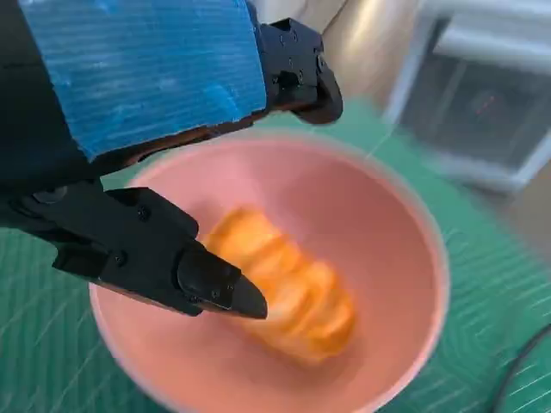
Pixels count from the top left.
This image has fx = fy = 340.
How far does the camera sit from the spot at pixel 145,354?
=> The depth is 164 mm.
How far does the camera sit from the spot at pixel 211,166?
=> The depth is 258 mm.
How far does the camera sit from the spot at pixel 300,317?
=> The depth is 191 mm.
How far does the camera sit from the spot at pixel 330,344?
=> The depth is 196 mm.
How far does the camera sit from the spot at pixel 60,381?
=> The depth is 225 mm.
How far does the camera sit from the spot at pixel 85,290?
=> The depth is 275 mm.
